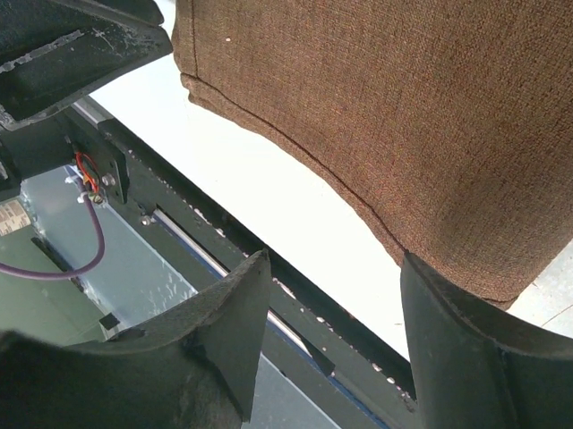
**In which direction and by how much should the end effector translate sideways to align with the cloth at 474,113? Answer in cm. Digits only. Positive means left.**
-5.1

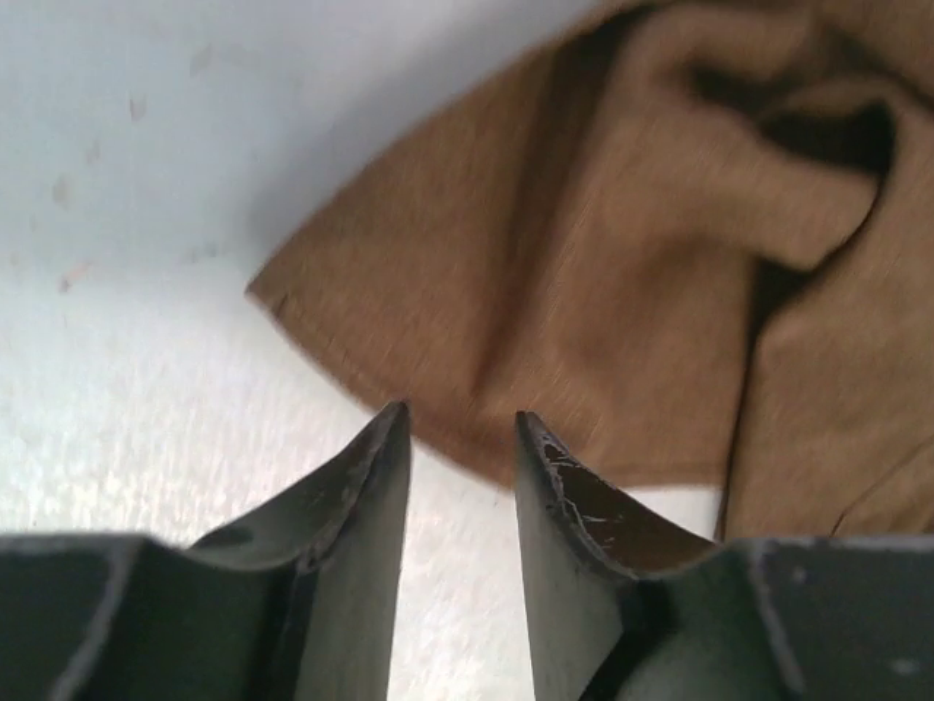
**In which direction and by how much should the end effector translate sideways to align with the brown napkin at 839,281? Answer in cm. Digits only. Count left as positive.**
-14.3

